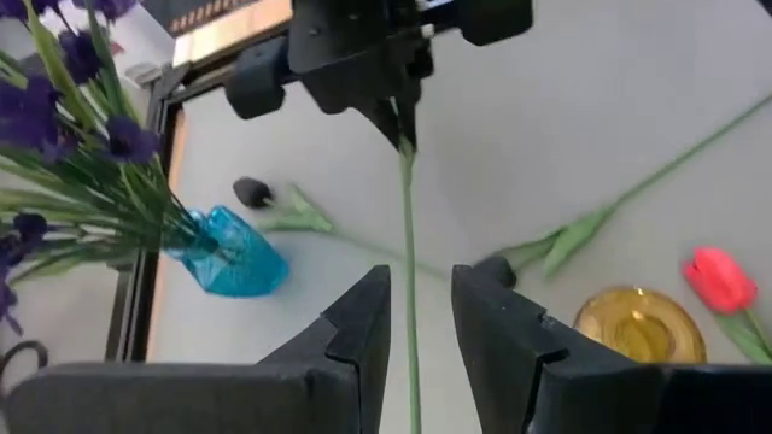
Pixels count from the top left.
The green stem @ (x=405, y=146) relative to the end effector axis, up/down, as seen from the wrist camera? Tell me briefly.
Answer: Nudge it 0.010 m up.
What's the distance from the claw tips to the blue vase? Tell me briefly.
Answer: About 0.298 m.
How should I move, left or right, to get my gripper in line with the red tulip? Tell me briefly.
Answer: Right for the red tulip.
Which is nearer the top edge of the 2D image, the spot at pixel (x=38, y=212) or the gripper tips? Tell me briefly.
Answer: The spot at pixel (x=38, y=212) is closer to the top edge than the gripper tips.
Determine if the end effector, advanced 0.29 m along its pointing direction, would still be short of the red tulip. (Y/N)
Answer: N
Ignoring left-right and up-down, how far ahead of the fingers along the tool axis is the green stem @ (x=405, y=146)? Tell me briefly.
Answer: Roughly 0.186 m.
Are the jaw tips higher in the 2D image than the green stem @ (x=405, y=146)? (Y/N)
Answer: N.
